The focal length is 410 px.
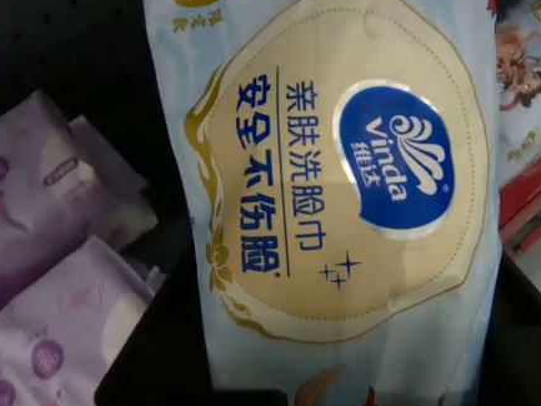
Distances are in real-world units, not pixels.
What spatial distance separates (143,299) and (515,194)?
0.292 m

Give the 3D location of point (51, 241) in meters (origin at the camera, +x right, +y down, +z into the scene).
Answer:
(-0.142, 0.026, 0.276)

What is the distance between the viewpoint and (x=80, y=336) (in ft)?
0.715

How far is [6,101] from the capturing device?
361 mm

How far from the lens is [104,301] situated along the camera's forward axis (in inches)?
8.83

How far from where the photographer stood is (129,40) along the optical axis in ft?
1.262

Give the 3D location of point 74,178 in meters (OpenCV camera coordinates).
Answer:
(-0.125, -0.016, 0.272)

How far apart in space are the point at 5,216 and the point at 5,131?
62mm

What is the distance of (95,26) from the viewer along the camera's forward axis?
361 millimetres

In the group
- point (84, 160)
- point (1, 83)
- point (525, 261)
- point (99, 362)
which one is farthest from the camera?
point (525, 261)

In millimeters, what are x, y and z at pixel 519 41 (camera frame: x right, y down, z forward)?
(148, -96, 232)

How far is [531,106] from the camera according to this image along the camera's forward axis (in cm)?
21.8

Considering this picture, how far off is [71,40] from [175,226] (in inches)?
7.01

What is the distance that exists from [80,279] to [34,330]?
0.111 feet

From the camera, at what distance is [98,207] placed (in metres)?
0.285

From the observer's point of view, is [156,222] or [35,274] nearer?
[35,274]

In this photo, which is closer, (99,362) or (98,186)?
(99,362)

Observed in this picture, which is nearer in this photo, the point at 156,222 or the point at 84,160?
the point at 84,160

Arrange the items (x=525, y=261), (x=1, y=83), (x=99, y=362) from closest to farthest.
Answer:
(x=99, y=362)
(x=1, y=83)
(x=525, y=261)

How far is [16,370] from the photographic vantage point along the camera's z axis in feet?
0.714

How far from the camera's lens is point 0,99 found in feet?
1.172

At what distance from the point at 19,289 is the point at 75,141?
4.14 inches

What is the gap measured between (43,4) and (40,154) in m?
0.133
